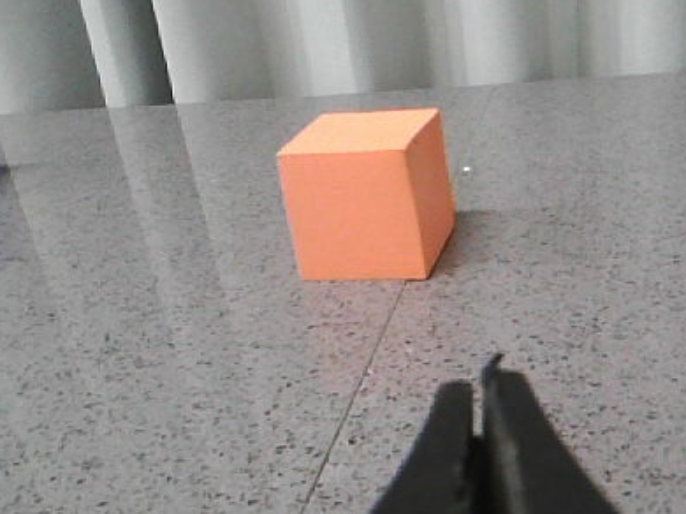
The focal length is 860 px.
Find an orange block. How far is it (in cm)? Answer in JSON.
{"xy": [364, 175], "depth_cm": 37.6}
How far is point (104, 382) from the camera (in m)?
0.335
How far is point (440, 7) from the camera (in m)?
0.709
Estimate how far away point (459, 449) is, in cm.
9.2
